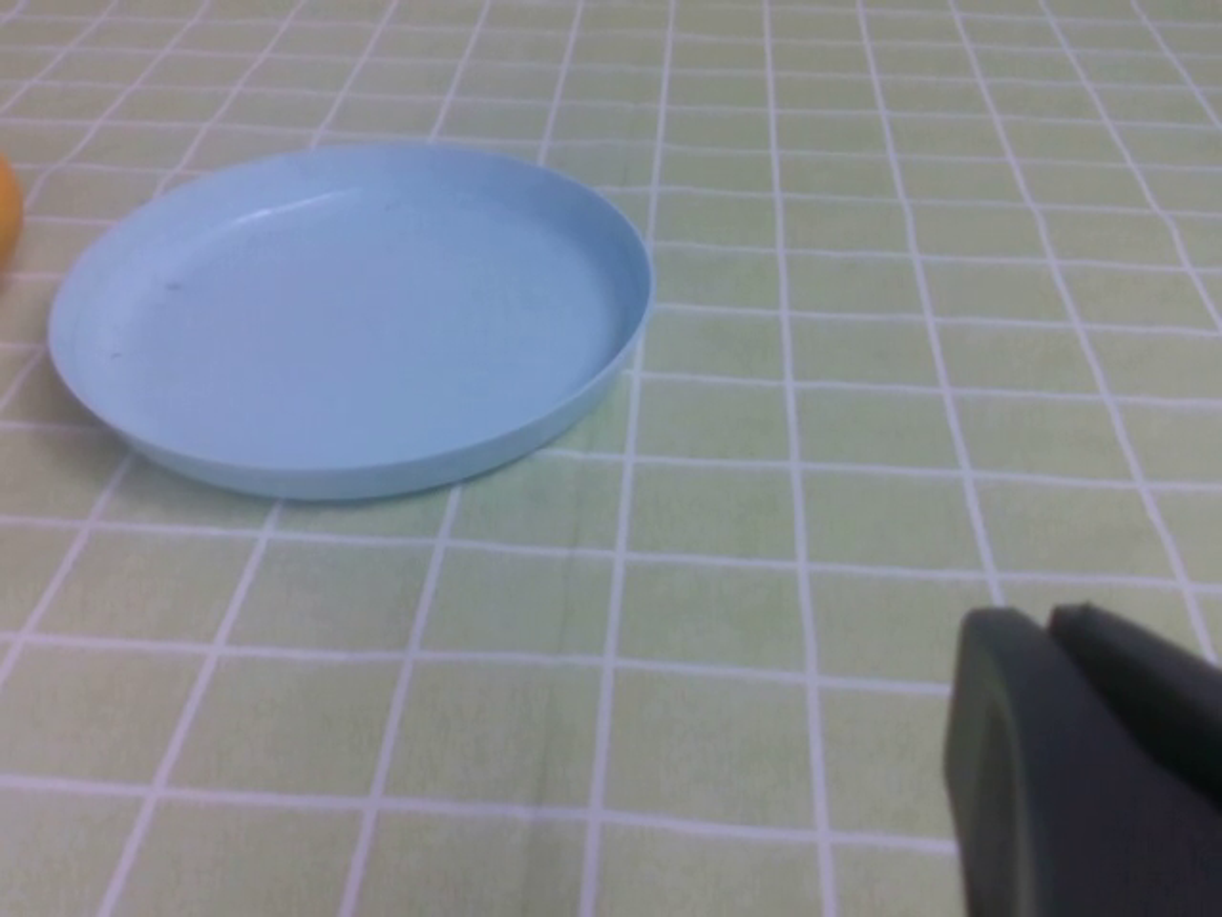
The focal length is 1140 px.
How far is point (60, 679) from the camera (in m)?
0.273
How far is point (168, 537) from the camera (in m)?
0.307
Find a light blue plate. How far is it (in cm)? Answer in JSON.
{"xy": [342, 304], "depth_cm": 38.0}
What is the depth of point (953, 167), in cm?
46.0
